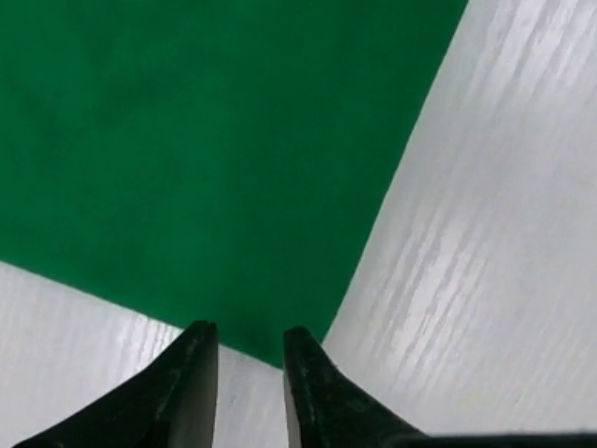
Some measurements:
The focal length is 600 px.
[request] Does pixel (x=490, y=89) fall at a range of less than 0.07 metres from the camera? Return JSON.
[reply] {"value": false}
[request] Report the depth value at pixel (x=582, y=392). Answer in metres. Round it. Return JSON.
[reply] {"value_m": 0.19}
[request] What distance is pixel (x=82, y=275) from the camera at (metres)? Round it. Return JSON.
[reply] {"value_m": 0.18}
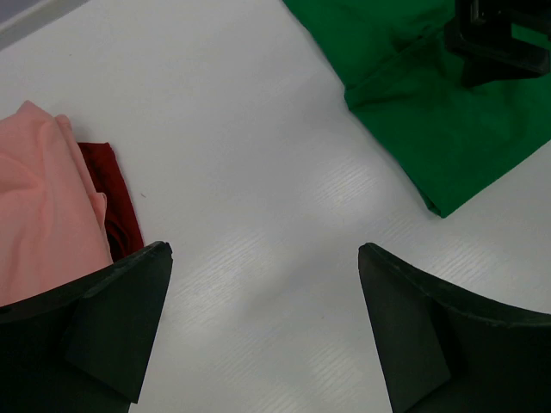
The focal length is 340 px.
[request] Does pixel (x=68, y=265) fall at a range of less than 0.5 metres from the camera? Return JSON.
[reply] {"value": true}
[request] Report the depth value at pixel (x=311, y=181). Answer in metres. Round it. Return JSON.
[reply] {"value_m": 0.37}
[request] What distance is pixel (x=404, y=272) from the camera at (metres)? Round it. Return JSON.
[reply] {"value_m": 0.10}
